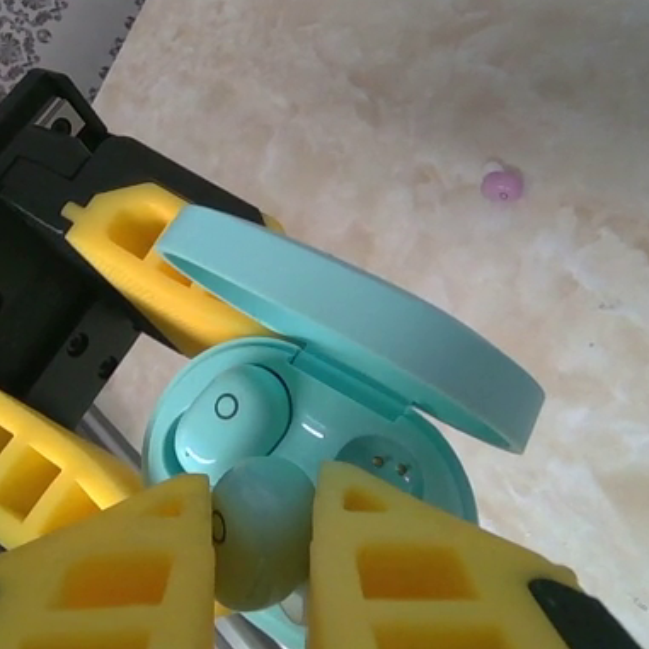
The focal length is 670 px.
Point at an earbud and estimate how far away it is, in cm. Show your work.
Location: (237, 418)
Endpoints: (175, 452), (285, 390)
Size in the image = √((285 - 175)² + (452 - 390)²) = 126 px
True size ≈ 2.1 cm
Distance from the camera = focal length · true size / size in the image = 670 · 2.1 / 126 = 11.2 cm
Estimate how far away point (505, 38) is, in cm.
39.8
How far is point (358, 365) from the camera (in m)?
0.104
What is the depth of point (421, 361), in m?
0.076
